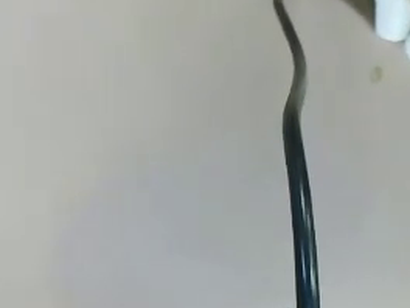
93 centimetres — is the point at [13, 202] closer than that to the camera? Reply YES or NO.
YES

Give me the range from the camera to the point at [340, 176]. No need to be exact. Spell it out.
forty-three centimetres

How far into the scene is the point at [264, 185], counting from the camera? No need to be exact. Spell it out.
forty-two centimetres

I want to know how far the point at [145, 277] is from the camera. No need to be exact. Spell it out.
thirty-nine centimetres

please estimate depth for the point at [244, 243]
No need to be exact. Spell it out.
forty-one centimetres

What is the distance between the camera and the point at [255, 148]? No need to be exact. Spell it out.
forty-three centimetres

Report the point-to-point distance between the point at [13, 202] and the point at [0, 284]. No need to be exact. Spell it out.
six centimetres

